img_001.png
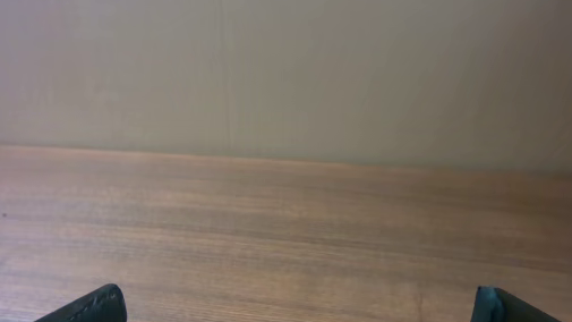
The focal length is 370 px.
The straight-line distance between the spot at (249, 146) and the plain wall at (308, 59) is 7.3 inches.
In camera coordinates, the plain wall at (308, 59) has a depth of 22.9 inches.
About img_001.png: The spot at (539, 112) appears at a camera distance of 21.6 inches.
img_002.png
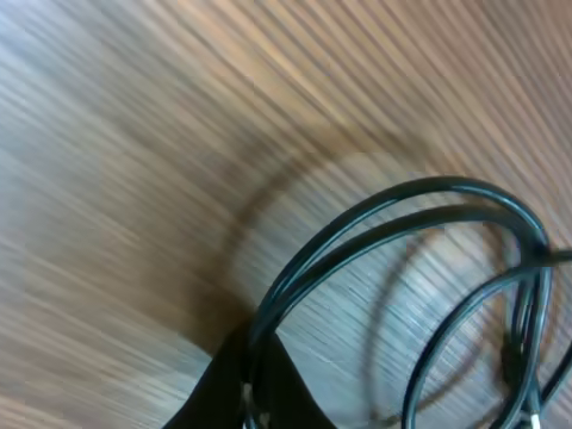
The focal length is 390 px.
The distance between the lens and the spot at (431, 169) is 3.8 inches.
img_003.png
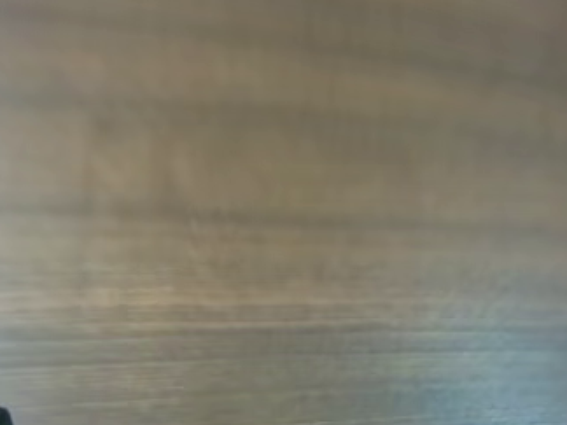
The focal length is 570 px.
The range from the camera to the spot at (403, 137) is 12.9 inches.
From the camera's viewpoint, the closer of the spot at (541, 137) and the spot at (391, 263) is the spot at (391, 263).
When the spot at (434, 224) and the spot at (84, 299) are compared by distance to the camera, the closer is the spot at (84, 299).
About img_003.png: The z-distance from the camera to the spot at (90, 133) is 10.7 inches.
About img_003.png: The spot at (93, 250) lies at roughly 10.1 inches from the camera.
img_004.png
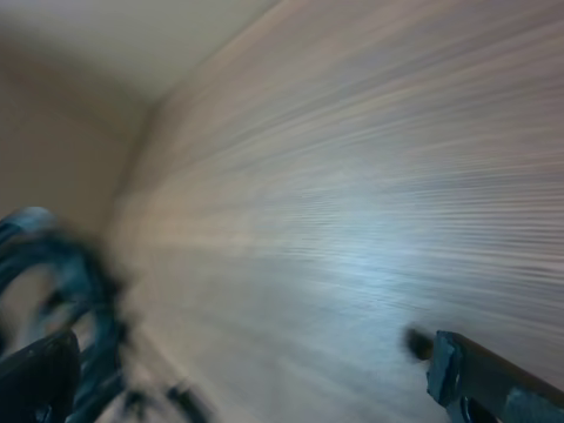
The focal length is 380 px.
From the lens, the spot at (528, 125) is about 8.5 inches away.
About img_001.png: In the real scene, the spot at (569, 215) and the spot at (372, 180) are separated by 10.3 inches, point to point.
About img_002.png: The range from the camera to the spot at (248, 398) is 3.1 inches.
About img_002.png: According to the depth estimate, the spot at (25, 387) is 3.4 inches from the camera.
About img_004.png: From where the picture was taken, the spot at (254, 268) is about 14.3 inches away.
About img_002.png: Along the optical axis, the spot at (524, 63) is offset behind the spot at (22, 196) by 0.9 inches.
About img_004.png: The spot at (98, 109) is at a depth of 35.1 inches.
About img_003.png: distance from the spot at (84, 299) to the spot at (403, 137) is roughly 7.6 inches
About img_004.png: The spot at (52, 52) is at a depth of 32.9 inches.
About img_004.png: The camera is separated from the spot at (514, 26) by 9.6 inches.
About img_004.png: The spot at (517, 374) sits 2.9 inches from the camera.
